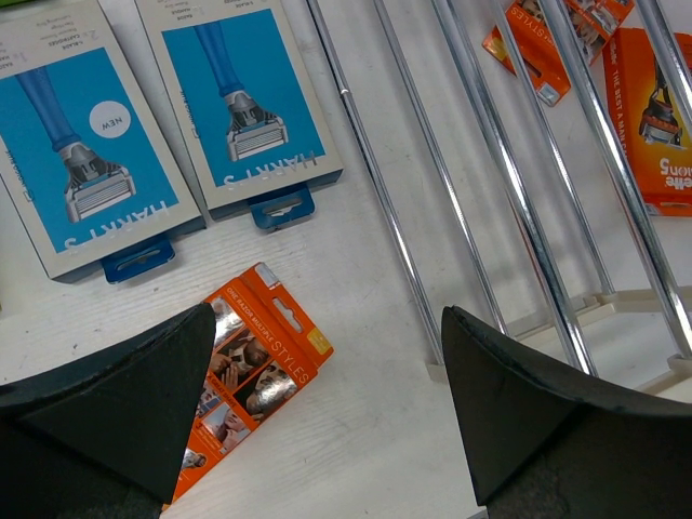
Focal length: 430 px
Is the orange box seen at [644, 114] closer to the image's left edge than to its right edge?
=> No.
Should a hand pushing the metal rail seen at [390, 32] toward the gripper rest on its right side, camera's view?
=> Yes.
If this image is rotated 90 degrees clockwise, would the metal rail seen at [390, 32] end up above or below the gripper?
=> Below.
